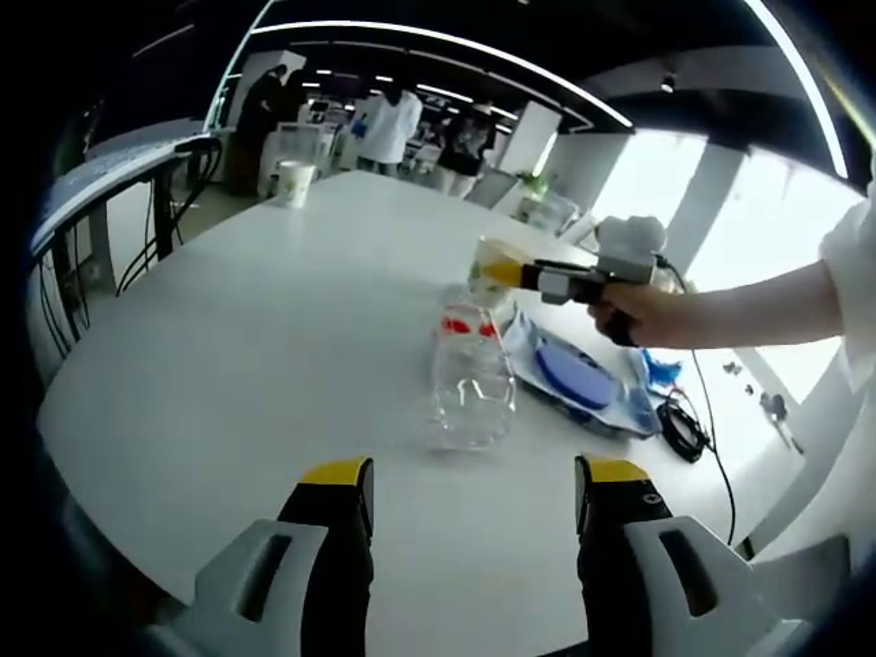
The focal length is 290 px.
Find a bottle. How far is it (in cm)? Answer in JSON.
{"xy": [472, 377], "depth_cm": 19.2}
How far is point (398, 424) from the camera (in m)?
0.19
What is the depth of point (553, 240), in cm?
104.6
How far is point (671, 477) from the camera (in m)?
0.24
